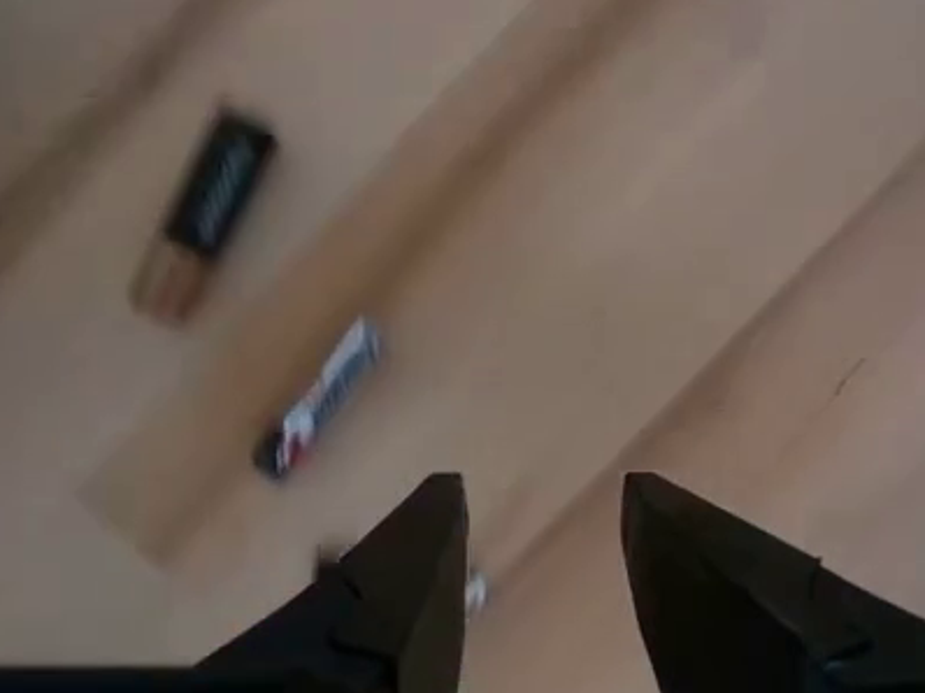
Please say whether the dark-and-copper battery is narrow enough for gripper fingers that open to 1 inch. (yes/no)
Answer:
Yes
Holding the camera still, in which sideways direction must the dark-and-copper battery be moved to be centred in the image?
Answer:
right
